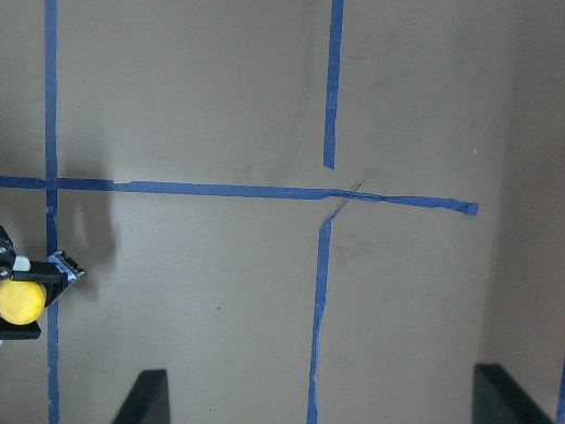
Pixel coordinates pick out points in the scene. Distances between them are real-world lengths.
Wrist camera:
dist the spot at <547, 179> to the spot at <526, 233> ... 5.1 cm
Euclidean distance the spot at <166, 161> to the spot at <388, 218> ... 20.3 cm
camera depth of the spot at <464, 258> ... 45.7 cm
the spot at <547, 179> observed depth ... 44.6 cm
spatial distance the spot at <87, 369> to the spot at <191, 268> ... 13.8 cm
